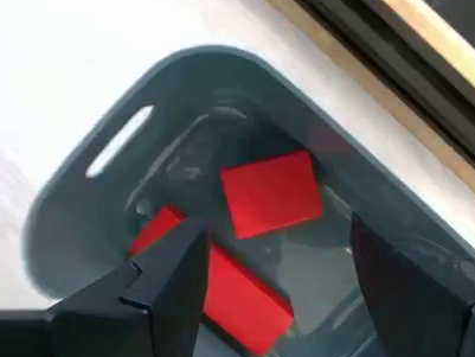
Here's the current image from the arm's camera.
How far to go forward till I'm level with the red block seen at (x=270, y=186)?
around 0.053 metres
